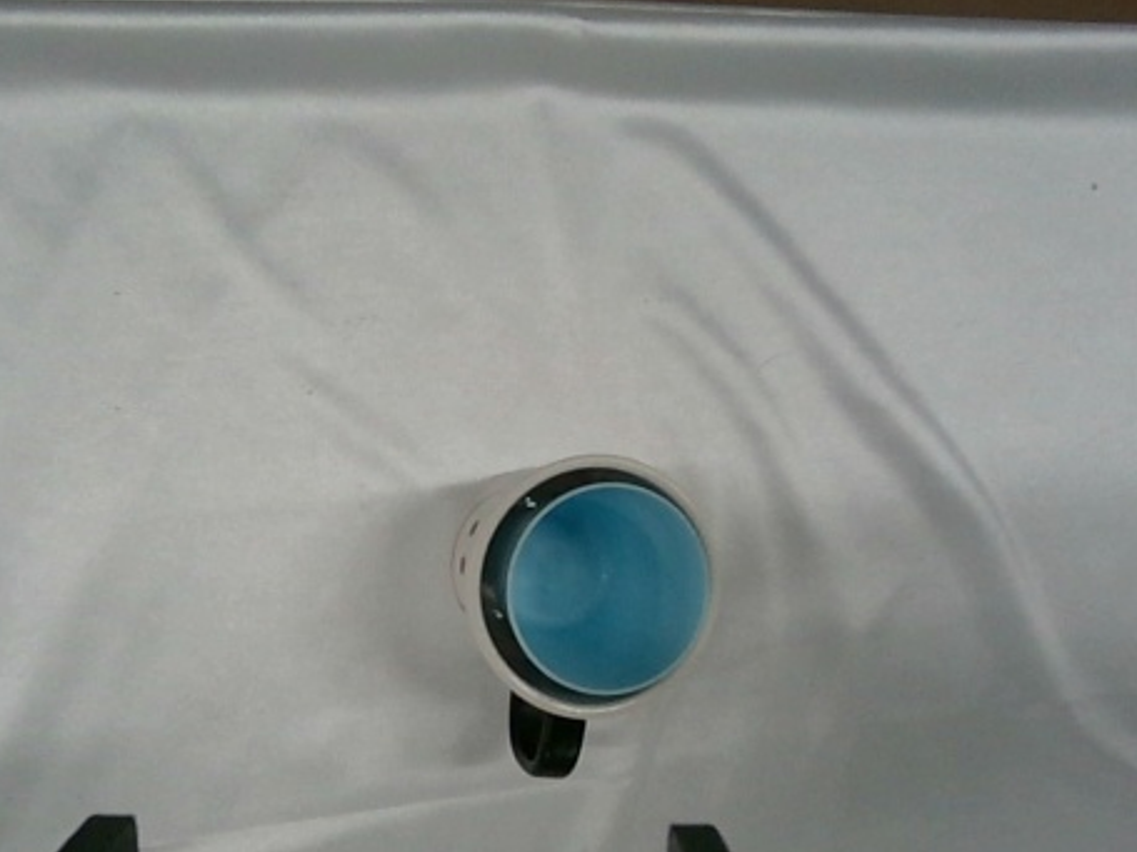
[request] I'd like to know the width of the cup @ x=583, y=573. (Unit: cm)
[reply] Approx. 8.9 centimetres.
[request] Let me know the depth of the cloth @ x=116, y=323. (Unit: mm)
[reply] Approx. 397 millimetres.
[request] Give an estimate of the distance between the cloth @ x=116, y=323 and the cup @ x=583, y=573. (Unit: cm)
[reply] Approx. 22.2 centimetres.
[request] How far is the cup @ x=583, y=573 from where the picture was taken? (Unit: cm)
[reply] Approx. 42.1 centimetres.
